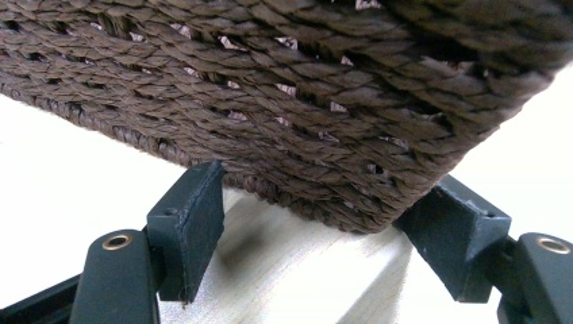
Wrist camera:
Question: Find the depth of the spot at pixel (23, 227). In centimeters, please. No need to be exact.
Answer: Approximately 11 centimeters.

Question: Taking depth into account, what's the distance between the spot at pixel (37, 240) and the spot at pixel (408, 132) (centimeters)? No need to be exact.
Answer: Approximately 13 centimeters.

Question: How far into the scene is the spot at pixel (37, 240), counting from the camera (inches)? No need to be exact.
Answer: Approximately 4 inches.

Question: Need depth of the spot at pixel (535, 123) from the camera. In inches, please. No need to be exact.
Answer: Approximately 5 inches.

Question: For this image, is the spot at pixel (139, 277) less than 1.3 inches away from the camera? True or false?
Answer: False.

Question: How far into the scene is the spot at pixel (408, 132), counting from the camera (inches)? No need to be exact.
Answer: Approximately 2 inches.

